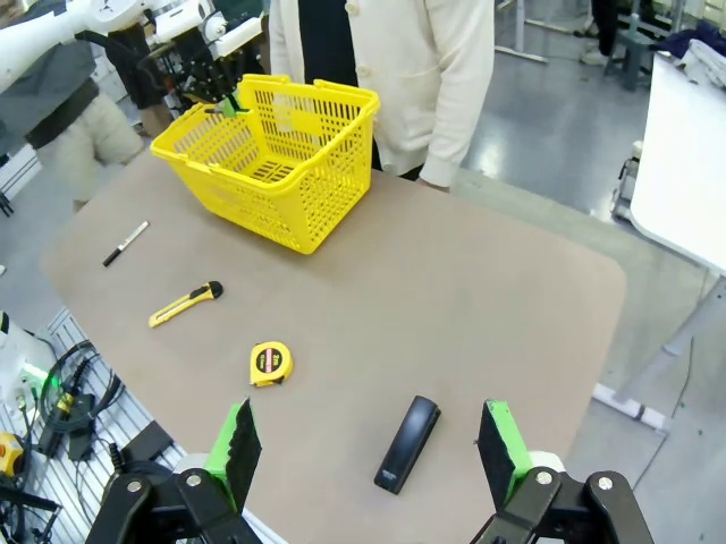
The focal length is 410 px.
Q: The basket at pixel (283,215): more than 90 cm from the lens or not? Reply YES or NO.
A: NO
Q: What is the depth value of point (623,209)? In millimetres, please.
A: 1780 mm
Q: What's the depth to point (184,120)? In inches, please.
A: 26.6 in
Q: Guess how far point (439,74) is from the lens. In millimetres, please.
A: 670 mm
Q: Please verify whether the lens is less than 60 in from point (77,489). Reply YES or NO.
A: YES
